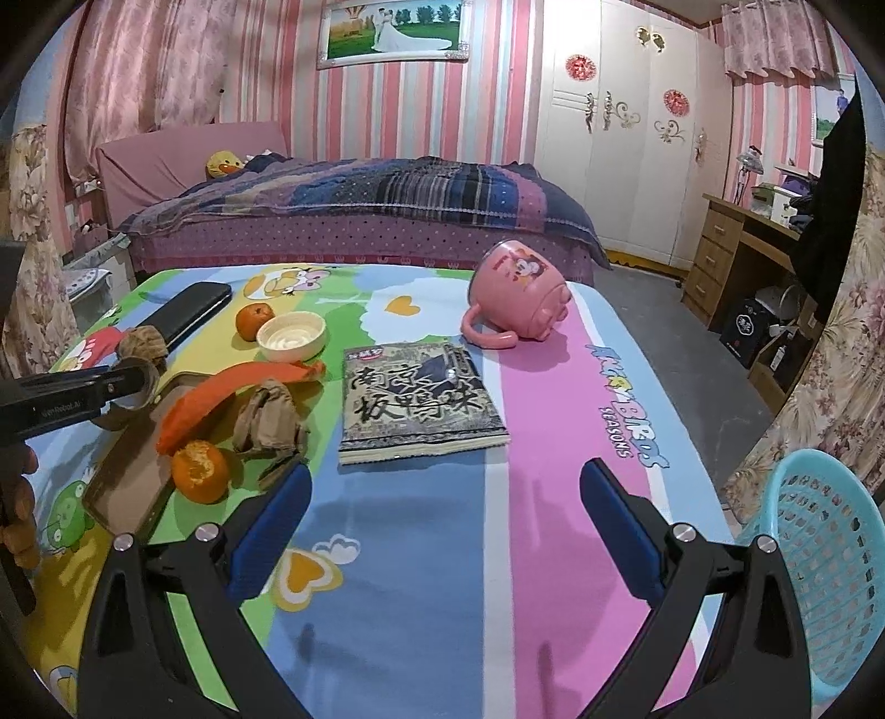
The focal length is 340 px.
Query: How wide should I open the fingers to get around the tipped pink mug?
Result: 8.1cm, roughly.
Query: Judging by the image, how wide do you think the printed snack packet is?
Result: It's about 9.3cm across.
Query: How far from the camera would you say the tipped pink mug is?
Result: 27.3cm from the camera.
